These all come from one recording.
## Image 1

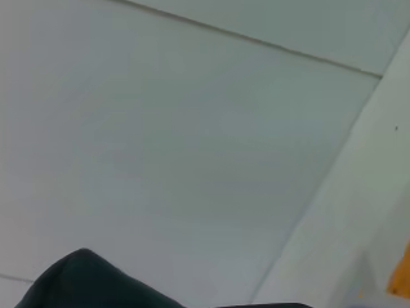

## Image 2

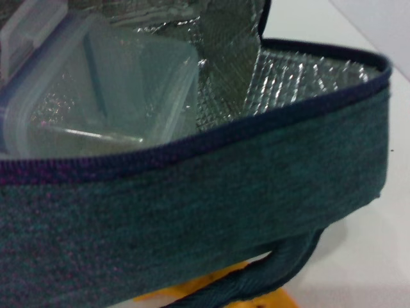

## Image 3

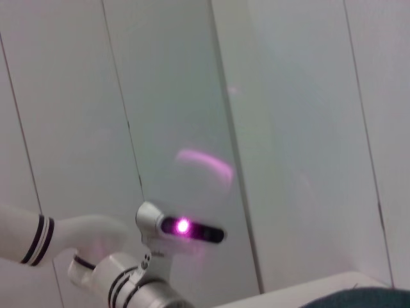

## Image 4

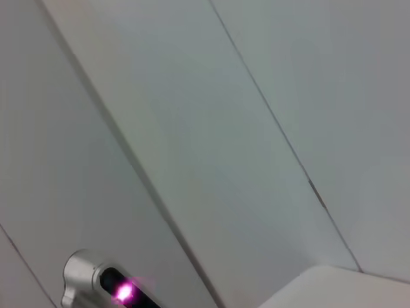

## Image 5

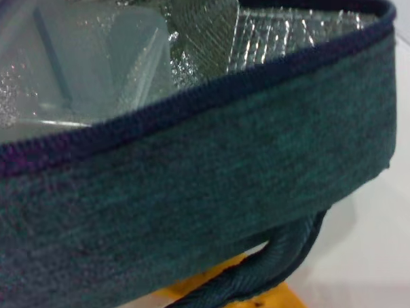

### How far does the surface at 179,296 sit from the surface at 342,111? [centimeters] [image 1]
30.4 cm or so.

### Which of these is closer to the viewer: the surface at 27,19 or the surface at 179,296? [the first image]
The surface at 27,19 is closer to the camera.

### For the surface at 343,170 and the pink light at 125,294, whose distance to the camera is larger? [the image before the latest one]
Probably the surface at 343,170.

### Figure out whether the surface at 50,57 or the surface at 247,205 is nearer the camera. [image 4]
Pretty sure it's the surface at 247,205.

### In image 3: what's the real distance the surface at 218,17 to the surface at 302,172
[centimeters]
70.2 cm or so.

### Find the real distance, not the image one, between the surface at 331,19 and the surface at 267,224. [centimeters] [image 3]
Roughly 72.3 cm.

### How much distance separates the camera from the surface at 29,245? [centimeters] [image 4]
138.6 cm.

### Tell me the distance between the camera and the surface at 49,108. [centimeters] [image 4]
Estimated at 138.1 cm.

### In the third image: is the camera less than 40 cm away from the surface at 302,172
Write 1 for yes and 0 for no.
0

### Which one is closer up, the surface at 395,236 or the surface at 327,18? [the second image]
Going with the surface at 395,236.

